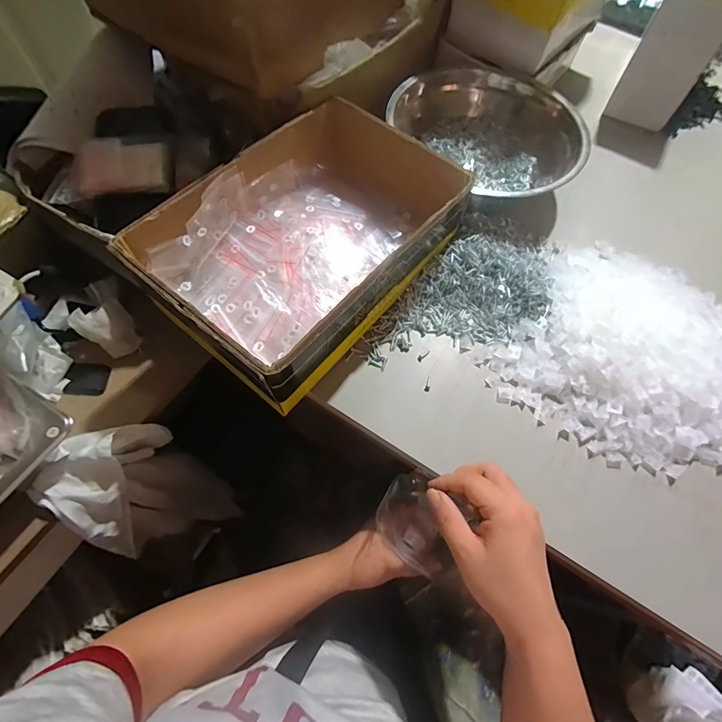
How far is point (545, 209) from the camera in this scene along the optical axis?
50.4 cm

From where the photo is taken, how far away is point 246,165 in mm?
402

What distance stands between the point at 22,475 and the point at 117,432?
0.082 m

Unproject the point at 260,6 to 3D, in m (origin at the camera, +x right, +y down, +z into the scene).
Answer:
(-0.091, -0.321, 0.339)

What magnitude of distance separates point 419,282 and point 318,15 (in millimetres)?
304

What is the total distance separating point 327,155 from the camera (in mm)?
470

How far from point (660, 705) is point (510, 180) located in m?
0.773

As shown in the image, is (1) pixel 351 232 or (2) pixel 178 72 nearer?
(1) pixel 351 232

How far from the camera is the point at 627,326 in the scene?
0.384 m

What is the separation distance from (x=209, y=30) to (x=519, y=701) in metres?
0.618

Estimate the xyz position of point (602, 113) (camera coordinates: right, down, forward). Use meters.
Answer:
(0.398, -0.407, 0.616)

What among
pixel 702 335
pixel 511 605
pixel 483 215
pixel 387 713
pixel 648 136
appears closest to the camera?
pixel 511 605

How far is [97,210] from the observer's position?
407 mm

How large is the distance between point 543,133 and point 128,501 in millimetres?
694

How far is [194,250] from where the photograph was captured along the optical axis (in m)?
0.402

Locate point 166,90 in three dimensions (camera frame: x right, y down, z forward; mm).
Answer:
(-252, -350, 483)

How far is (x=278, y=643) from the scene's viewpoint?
39.6 cm

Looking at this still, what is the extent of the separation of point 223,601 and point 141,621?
0.069 metres

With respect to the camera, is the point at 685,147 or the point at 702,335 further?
the point at 685,147

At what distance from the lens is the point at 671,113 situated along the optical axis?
0.561 metres

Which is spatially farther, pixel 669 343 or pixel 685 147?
pixel 685 147

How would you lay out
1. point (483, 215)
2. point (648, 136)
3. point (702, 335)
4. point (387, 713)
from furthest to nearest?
point (648, 136), point (483, 215), point (702, 335), point (387, 713)

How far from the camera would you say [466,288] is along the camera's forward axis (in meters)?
0.433
